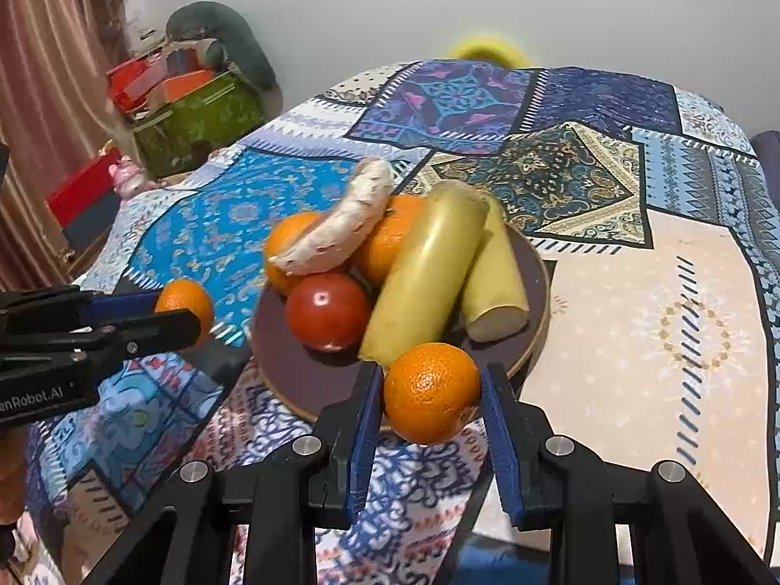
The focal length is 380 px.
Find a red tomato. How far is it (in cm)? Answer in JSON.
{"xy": [329, 310], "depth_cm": 20.0}
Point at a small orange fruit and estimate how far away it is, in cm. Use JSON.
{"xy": [434, 381], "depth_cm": 10.4}
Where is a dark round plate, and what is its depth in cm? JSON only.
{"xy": [305, 379], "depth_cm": 20.9}
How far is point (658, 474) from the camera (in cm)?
6.1
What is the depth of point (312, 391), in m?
0.202
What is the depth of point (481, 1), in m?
0.966
